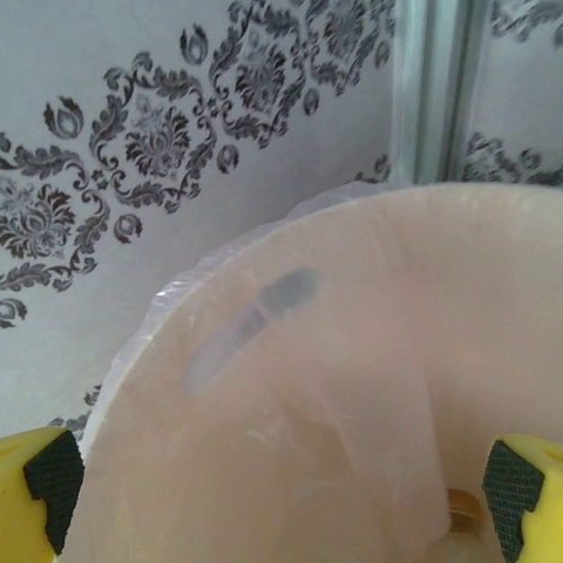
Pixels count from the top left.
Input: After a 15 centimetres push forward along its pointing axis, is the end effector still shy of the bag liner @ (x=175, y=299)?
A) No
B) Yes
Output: A)
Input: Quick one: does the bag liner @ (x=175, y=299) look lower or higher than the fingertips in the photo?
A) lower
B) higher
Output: B)
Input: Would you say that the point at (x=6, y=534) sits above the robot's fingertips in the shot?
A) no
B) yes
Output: A)
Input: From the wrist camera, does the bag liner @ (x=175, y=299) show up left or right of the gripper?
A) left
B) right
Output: A)
